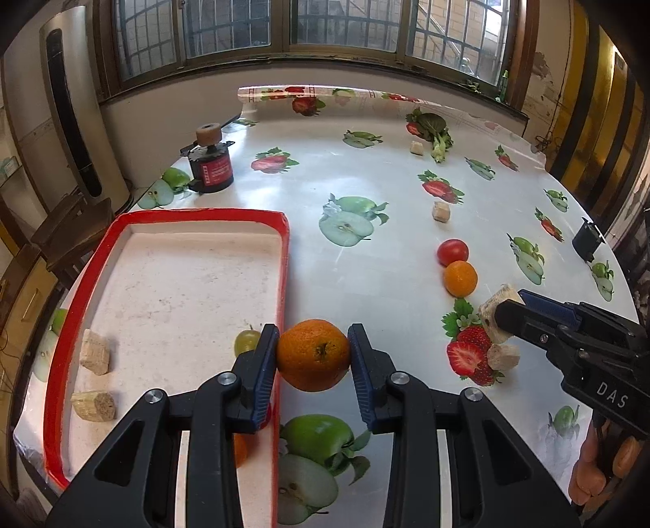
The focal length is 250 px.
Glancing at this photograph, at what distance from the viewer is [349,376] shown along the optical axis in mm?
173

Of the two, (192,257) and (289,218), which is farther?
(289,218)

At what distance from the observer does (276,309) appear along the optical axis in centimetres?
20.5

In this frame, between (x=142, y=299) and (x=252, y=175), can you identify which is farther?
(x=252, y=175)

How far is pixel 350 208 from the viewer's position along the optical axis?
0.297 metres

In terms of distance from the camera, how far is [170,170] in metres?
0.314

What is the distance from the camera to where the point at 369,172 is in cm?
35.7

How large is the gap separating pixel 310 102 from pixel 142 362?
0.575 meters

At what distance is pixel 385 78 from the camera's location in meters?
0.950

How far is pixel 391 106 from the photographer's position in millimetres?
473

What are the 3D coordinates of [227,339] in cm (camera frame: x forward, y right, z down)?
(18.5, -6.7, 5.8)

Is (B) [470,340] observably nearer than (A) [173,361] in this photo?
No

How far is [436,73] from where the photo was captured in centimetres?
89.2

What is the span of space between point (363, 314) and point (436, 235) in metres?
0.145

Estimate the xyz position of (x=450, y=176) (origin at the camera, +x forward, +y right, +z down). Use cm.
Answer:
(37.4, 24.4, -16.0)

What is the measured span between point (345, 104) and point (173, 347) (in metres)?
0.565

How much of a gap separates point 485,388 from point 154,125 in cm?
194.4

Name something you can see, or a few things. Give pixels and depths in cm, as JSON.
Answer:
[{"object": "green grape", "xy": [245, 340], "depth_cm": 16.5}, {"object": "leafy green vegetable", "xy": [437, 132], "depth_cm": 44.1}, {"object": "fruit-print tablecloth", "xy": [416, 147], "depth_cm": 40.6}, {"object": "red-edged white tray", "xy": [285, 259], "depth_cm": 20.7}]
